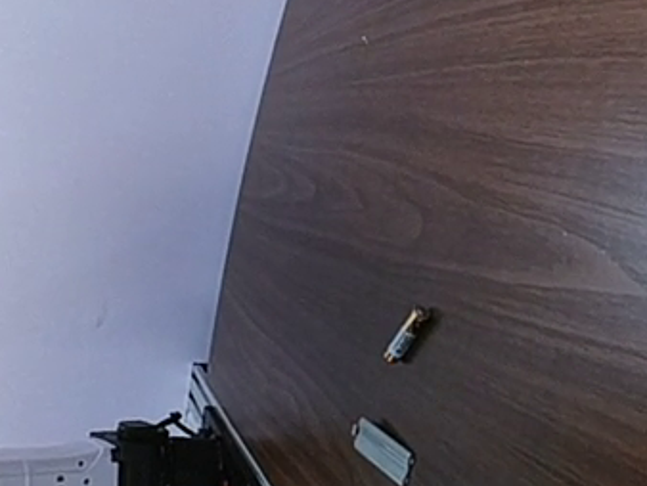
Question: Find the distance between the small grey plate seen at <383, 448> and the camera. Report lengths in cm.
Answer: 39.4 centimeters

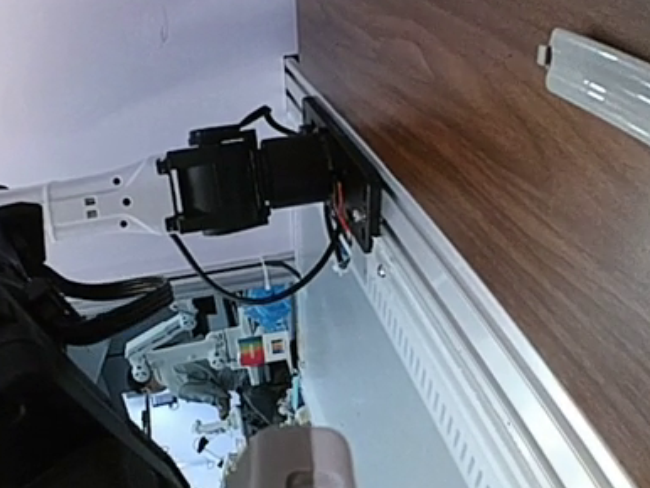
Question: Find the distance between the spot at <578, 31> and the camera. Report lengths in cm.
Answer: 17.9 centimeters

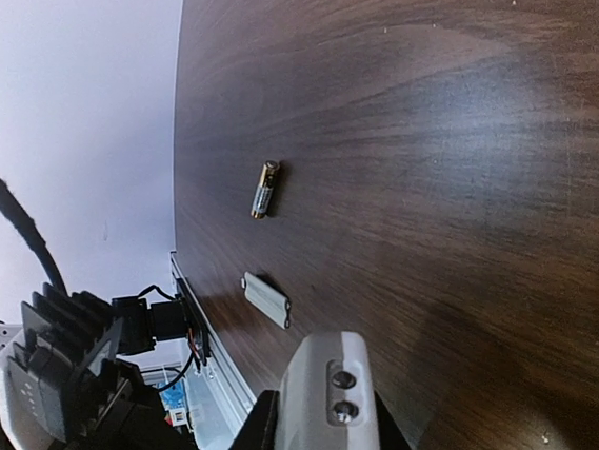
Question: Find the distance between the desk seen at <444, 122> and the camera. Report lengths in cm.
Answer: 11.1 centimeters

